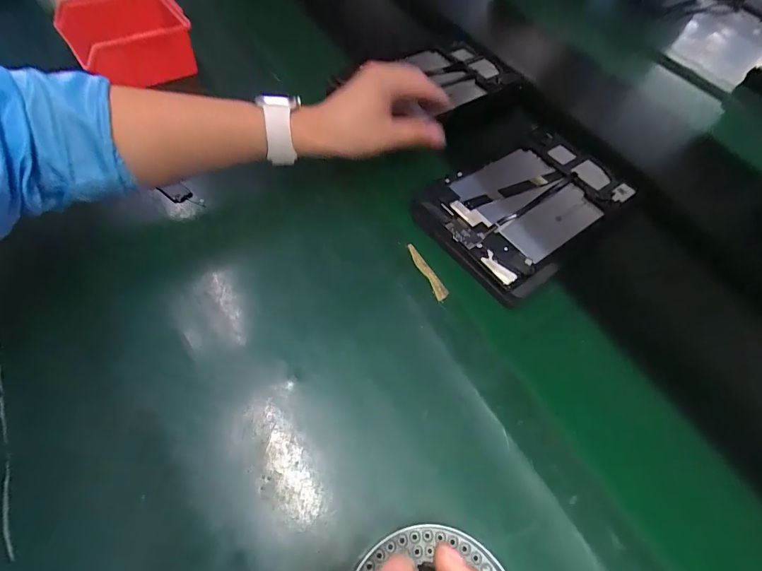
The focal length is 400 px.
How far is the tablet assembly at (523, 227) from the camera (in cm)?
46.1
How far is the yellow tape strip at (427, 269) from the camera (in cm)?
41.0
